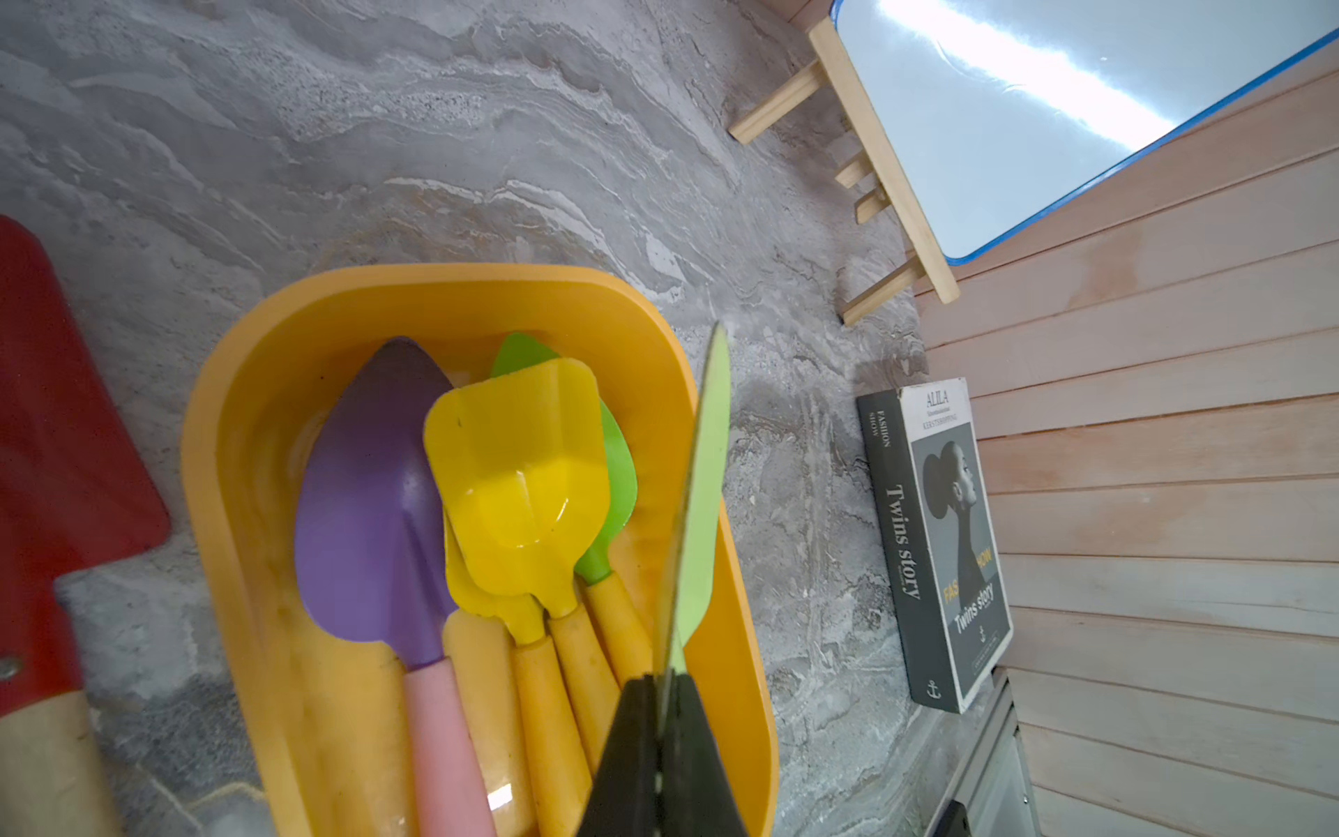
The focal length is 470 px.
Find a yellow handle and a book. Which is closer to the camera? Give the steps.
Yellow handle: pixel (560, 774), depth ≈ 18.5 cm
Book: pixel (950, 605), depth ≈ 41.9 cm
Compare the depths: 18.5 < 41.9
Closer: yellow handle
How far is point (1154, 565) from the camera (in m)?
0.49
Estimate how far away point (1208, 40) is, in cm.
28.4
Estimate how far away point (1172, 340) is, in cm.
45.7
